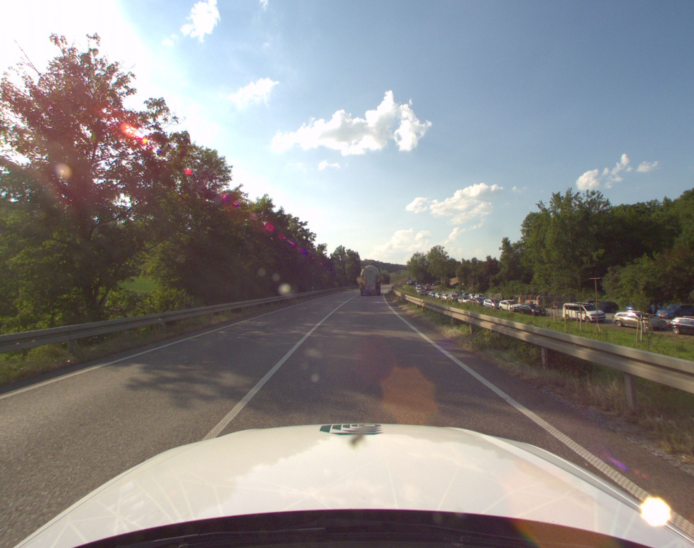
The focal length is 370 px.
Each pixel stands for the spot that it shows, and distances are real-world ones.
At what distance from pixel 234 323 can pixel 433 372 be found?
11.1 metres

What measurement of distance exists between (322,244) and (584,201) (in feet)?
148

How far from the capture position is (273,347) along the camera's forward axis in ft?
30.9

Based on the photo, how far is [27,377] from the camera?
6392 millimetres

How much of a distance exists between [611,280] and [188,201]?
63807mm

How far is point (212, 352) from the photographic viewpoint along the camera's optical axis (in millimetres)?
8711

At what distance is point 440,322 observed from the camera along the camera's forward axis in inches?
523

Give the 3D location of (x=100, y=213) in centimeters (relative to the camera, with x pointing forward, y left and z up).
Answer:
(1556, 1028, 244)

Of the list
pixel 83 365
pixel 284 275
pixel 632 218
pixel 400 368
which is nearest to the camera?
pixel 400 368

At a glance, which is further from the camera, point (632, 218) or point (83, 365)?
point (632, 218)

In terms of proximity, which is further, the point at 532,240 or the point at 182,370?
the point at 532,240

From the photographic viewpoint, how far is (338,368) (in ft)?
22.5

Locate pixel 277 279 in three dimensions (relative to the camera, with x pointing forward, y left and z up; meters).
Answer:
(41.27, 7.78, -0.65)

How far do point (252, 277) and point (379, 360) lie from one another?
2557 centimetres

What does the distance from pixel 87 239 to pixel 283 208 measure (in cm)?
1941

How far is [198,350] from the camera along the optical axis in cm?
896

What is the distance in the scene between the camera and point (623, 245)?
62235 millimetres

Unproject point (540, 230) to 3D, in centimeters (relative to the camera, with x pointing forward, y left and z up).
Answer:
(7602, -3901, 857)

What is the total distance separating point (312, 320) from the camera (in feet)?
55.1

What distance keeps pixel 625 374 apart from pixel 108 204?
60.6 ft

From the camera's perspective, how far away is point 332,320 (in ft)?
53.3

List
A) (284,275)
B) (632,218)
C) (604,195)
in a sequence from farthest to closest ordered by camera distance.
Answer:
1. (632,218)
2. (604,195)
3. (284,275)

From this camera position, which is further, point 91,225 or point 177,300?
point 177,300
